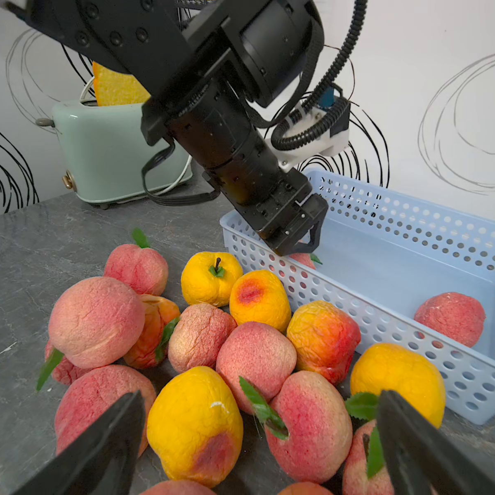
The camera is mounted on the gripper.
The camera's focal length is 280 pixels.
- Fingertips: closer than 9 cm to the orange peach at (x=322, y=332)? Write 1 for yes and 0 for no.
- 0
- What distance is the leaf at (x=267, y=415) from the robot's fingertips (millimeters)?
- approximately 127 mm
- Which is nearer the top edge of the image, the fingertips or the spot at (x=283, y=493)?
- the fingertips
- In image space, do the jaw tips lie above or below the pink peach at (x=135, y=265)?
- below
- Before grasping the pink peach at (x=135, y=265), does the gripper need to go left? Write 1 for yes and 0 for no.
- 1
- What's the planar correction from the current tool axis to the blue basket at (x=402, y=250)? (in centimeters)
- right: 23.1 cm / down: 12.2 cm
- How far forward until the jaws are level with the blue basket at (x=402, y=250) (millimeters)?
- approximately 346 mm
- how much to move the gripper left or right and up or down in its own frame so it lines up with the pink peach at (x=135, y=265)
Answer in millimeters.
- left: 146 mm / down: 73 mm
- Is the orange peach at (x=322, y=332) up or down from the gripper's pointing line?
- down
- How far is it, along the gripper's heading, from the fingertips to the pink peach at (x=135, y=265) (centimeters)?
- approximately 21.2 cm
